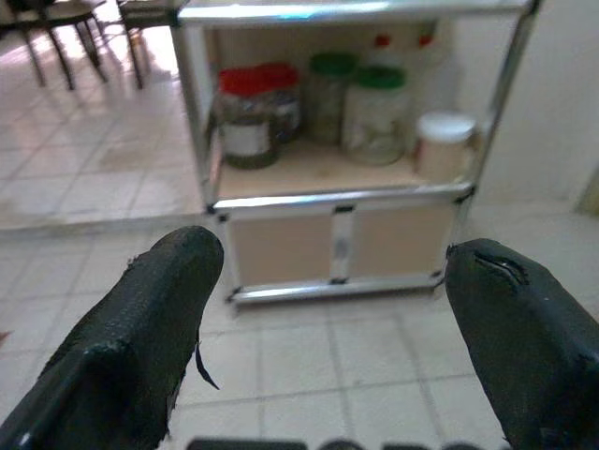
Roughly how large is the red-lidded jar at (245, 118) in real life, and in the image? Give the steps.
Physical size ~ 21.7 cm
Endpoints: (239, 67), (251, 168)
Size in the image = sqrt((251 - 239)**2 + (168 - 67)**2) = 102 px
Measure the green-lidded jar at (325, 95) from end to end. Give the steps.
Physical size ~ 21.0 cm
Endpoints: (316, 141), (335, 53)
Size in the image = sqrt((335 - 316)**2 + (141 - 53)**2) = 90 px
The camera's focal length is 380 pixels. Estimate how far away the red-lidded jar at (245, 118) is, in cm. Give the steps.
Distance from the camera = focal length * physical size / size in the image = 380 * 21.7 / 102 = 80.8 cm
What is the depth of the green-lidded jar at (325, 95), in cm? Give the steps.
Distance from the camera = focal length * physical size / size in the image = 380 * 21.0 / 90 = 88.7 cm
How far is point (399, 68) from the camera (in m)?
0.861
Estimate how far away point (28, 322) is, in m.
0.993
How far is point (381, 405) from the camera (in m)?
0.836
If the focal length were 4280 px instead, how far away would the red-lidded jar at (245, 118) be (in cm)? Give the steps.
Distance from the camera = focal length * physical size / size in the image = 4280 * 21.7 / 102 = 910.5 cm
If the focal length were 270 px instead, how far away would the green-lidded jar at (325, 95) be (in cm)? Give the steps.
Distance from the camera = focal length * physical size / size in the image = 270 * 21.0 / 90 = 63.0 cm
